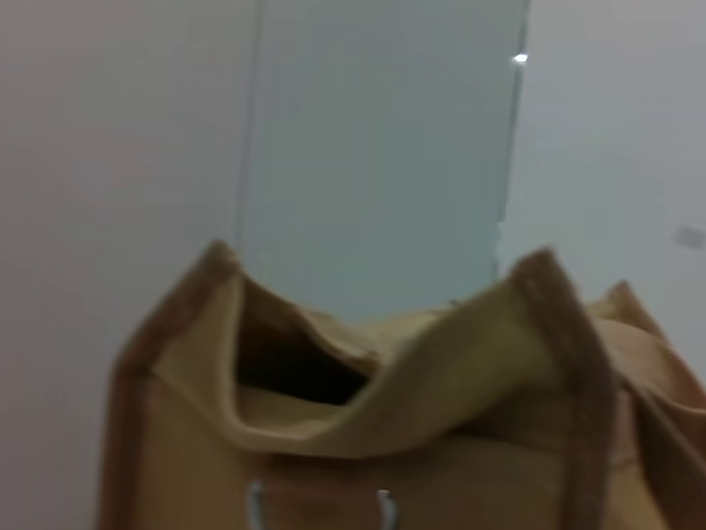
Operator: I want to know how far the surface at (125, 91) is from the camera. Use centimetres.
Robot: 47.5 centimetres
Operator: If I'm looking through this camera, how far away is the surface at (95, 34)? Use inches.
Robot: 18.0 inches
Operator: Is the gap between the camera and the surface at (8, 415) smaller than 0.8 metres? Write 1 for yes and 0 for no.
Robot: 1
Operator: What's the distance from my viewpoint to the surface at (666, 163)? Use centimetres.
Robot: 81.4 centimetres
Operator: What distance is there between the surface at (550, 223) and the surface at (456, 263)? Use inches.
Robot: 5.0 inches
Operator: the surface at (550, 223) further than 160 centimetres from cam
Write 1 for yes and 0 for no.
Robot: 0
